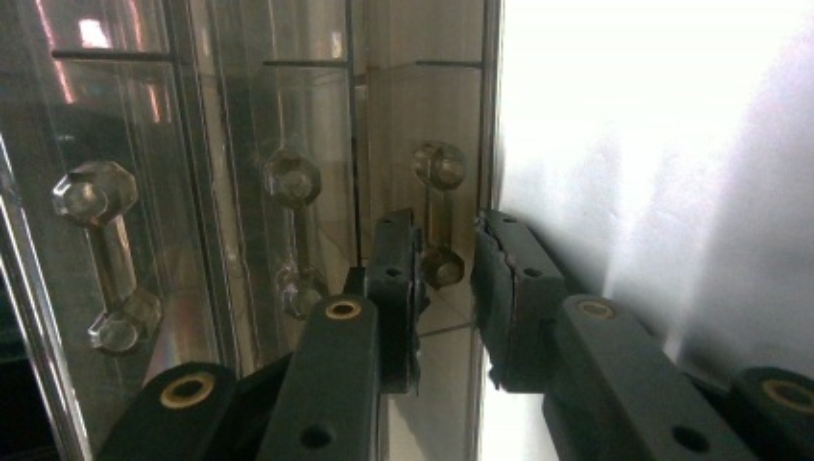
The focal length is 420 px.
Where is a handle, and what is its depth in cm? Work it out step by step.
Location: (95, 191)
Endpoints: (88, 162), (126, 352)
Size in pixels = √((126 - 88)² + (352 - 162)²) = 194 px
True size ≈ 3.2 cm
Depth = focal length · true size / size in pixels = 420 · 3.2 / 194 = 6.9 cm
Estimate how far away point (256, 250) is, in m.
0.08
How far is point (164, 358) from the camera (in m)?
0.08
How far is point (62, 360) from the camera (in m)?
0.07
